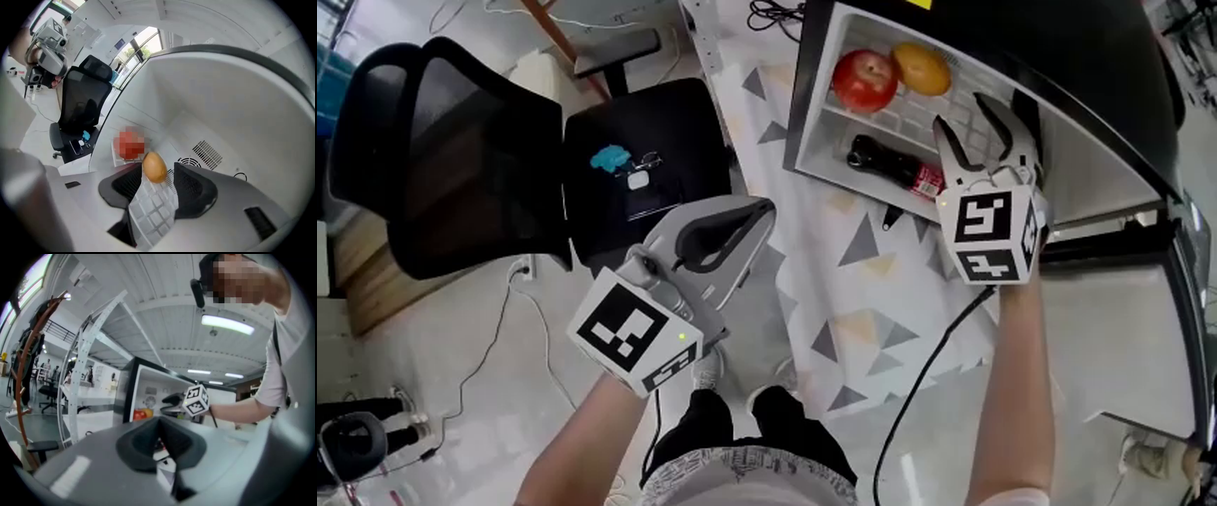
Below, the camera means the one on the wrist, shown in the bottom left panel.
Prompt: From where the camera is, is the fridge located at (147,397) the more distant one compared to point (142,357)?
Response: no

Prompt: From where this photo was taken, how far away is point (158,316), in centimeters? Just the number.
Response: 148.2

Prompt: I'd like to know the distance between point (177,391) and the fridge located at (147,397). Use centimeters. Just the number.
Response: 22.4

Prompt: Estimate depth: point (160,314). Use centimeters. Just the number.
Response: 140.8

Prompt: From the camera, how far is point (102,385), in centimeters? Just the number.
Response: 352.1

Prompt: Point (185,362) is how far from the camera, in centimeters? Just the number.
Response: 371.9

